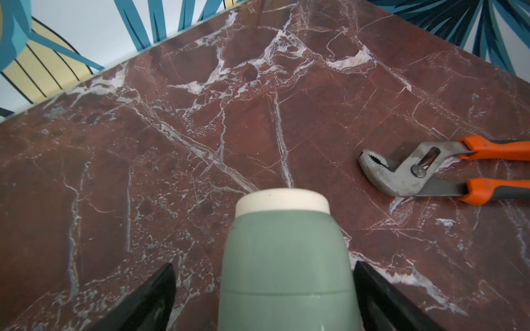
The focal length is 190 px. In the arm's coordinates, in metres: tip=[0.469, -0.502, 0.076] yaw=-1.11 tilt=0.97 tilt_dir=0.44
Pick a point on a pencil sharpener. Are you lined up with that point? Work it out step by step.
Pencil sharpener: pixel (287, 258)
Spot straight below the gripper: (264, 268)
Offset right in the image ≈ 0.007 m
Offset up in the image ≈ 0.003 m
Image right, in the arm's axes = (cos(yaw), sin(yaw)) = (cos(-1.11), sin(-1.11)) = (0.445, -0.896)
Image up, in the arm's axes = (-sin(yaw), cos(yaw)) = (0.896, 0.445)
Move = offset right · image right + offset up · image up = 0.007 · (0.445, -0.896) + 0.003 · (0.896, 0.445) = (0.006, -0.005) m
Target = tip + move = (0.469, -0.502) + (0.006, -0.005) = (0.475, -0.507) m
Length of the move = √(0.006² + (-0.005)²) = 0.008 m
Lined up (within 0.02 m)? 0.008 < 0.02, so yes
